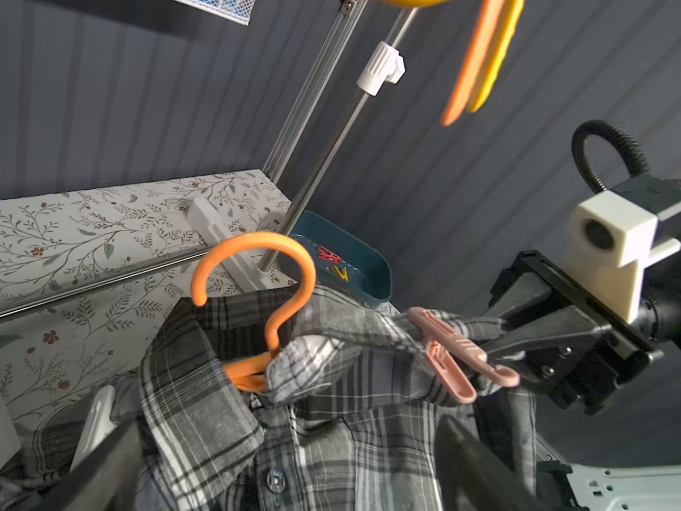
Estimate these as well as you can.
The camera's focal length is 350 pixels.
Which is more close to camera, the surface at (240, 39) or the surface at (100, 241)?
the surface at (100, 241)
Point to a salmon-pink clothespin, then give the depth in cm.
(451, 349), 21.3 cm
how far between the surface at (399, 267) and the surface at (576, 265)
58.2 cm
